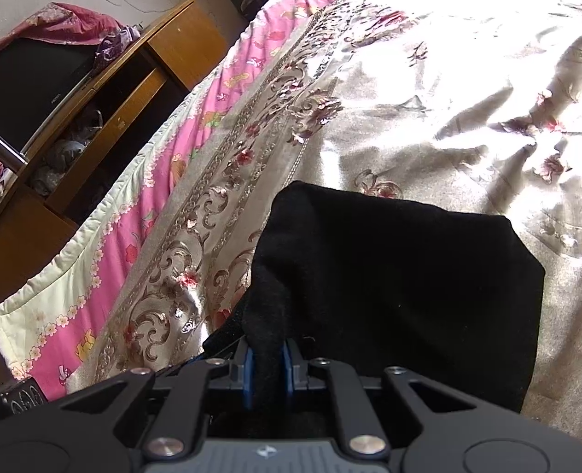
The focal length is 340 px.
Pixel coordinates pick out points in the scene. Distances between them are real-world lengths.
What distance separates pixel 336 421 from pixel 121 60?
1.173 metres

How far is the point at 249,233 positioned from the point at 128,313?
0.581 feet

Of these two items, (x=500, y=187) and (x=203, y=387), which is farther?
(x=500, y=187)

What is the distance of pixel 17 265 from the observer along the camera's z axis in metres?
0.752

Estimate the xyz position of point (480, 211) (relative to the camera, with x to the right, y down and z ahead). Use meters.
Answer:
(0.164, -0.024, 0.264)

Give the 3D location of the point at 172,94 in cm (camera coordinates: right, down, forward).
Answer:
(-41.7, -52.3, 111.7)

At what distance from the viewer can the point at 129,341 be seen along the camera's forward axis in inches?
13.91

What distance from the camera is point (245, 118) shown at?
53.4 centimetres

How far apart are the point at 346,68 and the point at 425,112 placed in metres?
0.179

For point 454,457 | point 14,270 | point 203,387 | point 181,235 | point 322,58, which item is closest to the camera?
point 454,457

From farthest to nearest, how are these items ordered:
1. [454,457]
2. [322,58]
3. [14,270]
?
[14,270]
[322,58]
[454,457]

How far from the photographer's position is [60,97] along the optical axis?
3.383 ft

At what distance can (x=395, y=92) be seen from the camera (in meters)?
0.394

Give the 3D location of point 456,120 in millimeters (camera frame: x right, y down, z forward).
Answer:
(179, -127, 327)

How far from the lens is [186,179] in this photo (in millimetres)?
504

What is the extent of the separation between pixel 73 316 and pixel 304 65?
1.832 ft

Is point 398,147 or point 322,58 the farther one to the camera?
point 322,58

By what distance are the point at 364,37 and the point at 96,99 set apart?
35.70 inches

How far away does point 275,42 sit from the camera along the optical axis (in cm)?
72.1

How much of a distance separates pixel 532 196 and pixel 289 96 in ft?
1.221

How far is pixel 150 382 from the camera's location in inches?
2.98

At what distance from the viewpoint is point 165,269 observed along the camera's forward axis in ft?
1.251

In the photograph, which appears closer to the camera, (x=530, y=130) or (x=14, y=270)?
(x=530, y=130)
